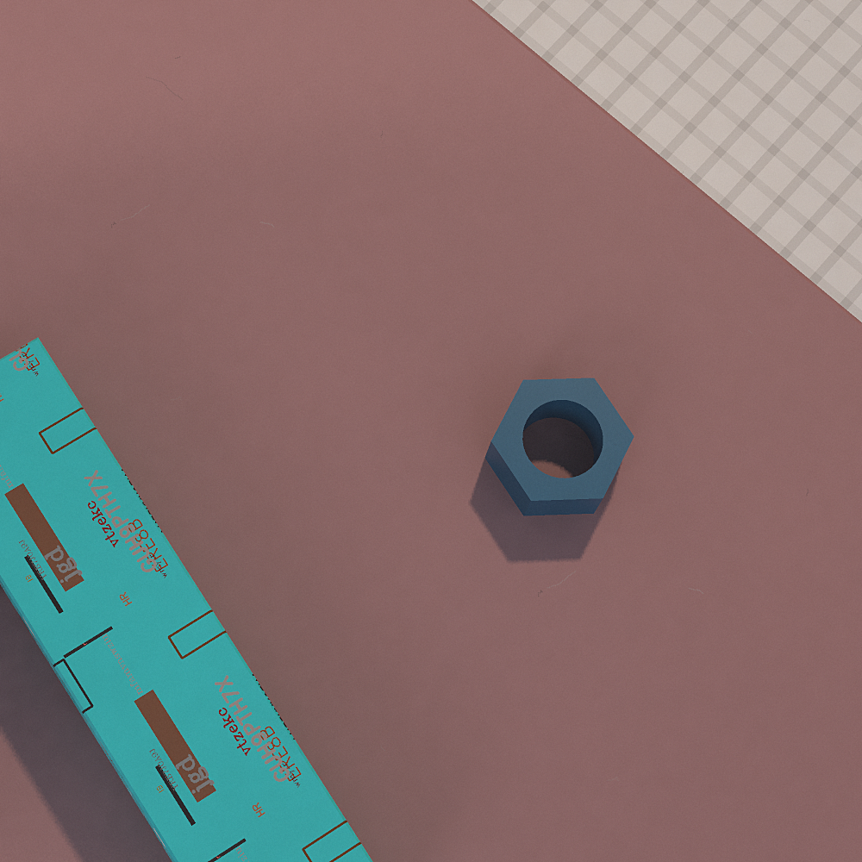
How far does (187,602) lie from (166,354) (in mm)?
93

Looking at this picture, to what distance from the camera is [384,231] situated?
2.477ft

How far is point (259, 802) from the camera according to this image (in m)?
0.670

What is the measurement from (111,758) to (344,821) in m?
0.069

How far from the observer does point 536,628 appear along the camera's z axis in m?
0.724

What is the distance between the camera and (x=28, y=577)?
0.682 meters

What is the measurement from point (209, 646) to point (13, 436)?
0.086 metres

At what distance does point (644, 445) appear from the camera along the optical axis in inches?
29.23

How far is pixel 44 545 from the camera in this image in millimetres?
685

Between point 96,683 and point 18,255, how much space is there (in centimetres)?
15.0

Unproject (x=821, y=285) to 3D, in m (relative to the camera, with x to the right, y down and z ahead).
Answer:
(0.297, -0.110, 1.778)

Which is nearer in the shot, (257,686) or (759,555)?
(257,686)

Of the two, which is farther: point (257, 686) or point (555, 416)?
point (555, 416)

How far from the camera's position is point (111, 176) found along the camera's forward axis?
2.470 ft

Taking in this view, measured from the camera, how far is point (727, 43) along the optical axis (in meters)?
1.826

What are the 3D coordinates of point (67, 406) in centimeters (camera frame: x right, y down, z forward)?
(-10.8, -0.7, 69.7)

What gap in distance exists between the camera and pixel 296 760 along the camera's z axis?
674 millimetres

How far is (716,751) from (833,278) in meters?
1.105

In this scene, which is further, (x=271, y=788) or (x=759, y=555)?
(x=759, y=555)

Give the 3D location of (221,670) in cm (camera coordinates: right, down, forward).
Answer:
(-6.1, 6.9, 67.9)
